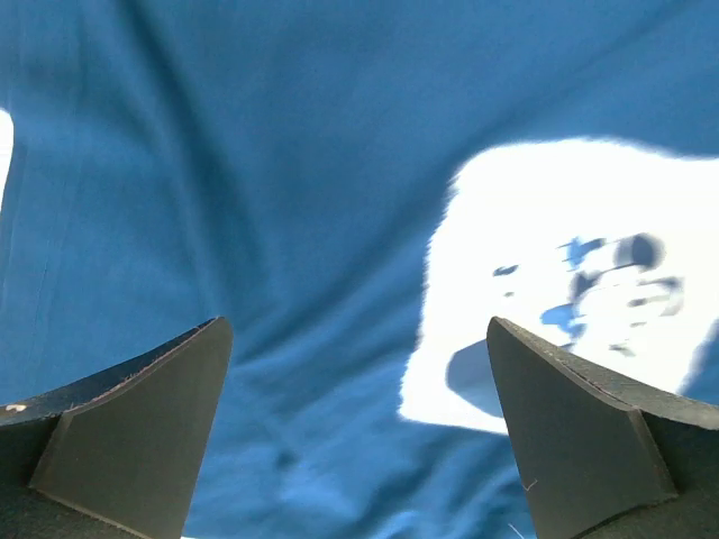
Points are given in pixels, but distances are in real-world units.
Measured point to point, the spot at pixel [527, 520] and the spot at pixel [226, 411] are 212 millimeters apart.
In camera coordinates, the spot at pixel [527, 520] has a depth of 294 millimeters.
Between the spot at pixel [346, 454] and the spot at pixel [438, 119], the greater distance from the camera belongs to the spot at pixel [346, 454].
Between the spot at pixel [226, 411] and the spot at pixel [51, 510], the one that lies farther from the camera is the spot at pixel [226, 411].
